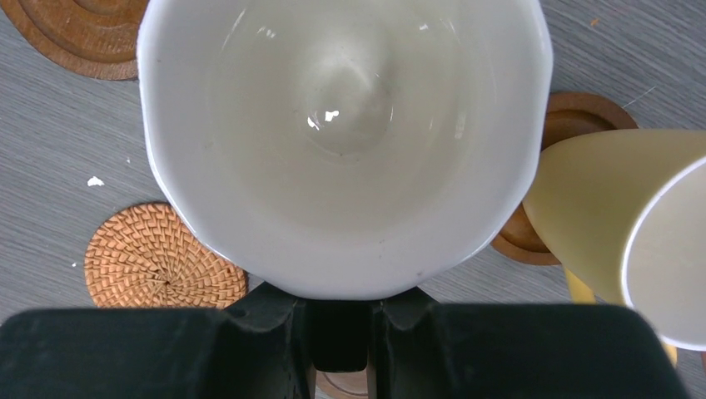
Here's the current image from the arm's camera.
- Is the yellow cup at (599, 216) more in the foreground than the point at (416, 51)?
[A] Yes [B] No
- [B]
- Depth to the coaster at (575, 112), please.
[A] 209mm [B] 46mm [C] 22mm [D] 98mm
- [A]
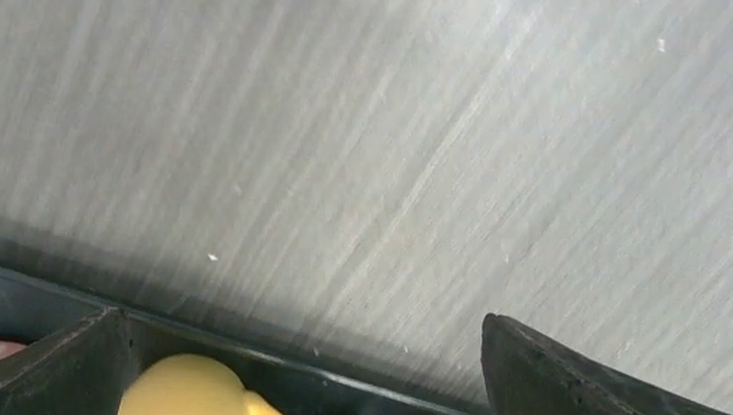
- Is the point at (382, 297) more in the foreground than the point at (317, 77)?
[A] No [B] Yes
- [A]
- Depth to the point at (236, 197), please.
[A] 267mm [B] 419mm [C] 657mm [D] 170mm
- [A]
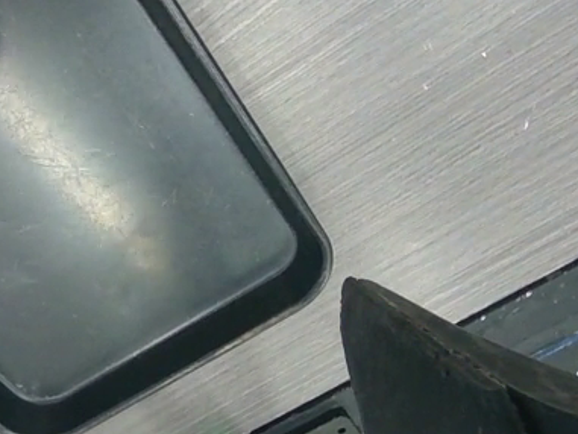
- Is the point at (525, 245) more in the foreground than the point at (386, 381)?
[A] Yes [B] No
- [B]
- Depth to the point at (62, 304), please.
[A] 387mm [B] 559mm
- [A]
